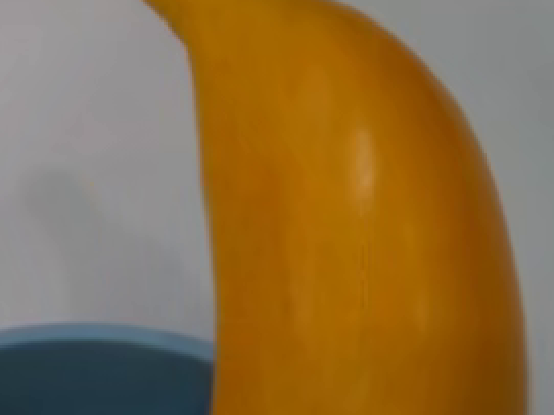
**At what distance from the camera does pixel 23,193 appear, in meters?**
0.349 m

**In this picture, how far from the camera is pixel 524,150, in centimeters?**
32.2 cm

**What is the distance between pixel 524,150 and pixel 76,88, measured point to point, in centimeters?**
13.1 cm

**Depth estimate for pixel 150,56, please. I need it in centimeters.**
36.1 cm

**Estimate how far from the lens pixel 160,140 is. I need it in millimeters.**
347 mm

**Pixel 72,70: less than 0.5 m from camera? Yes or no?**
Yes

